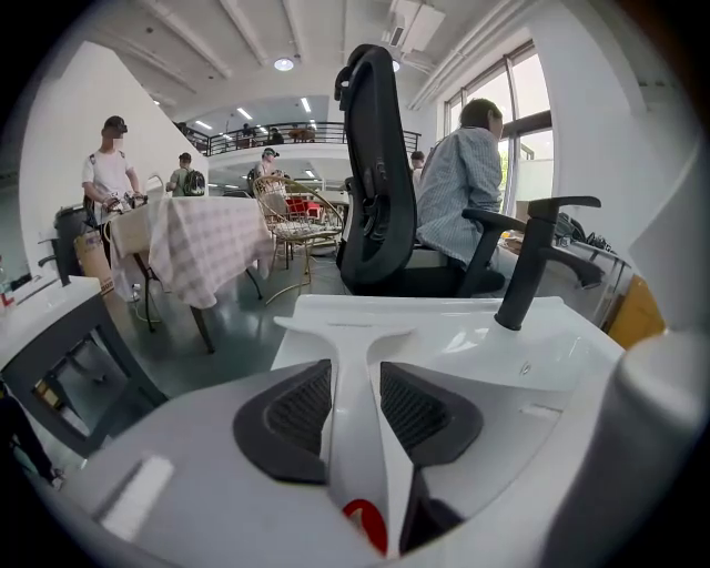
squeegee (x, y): not in frame
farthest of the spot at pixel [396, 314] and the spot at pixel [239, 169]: the spot at pixel [239, 169]
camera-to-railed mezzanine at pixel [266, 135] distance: 408.5 cm
